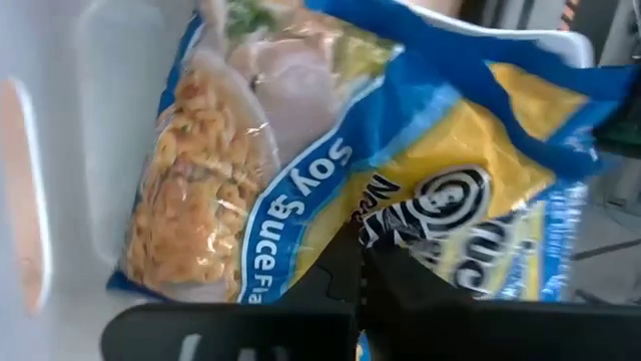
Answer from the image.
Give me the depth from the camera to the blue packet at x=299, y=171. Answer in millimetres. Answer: 107mm
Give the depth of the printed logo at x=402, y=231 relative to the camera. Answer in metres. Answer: 0.098m
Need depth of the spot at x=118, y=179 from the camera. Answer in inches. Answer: 5.4in
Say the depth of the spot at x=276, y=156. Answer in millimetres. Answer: 107mm
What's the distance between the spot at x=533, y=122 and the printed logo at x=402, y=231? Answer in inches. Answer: 2.3in
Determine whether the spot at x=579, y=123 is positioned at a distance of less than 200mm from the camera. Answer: Yes
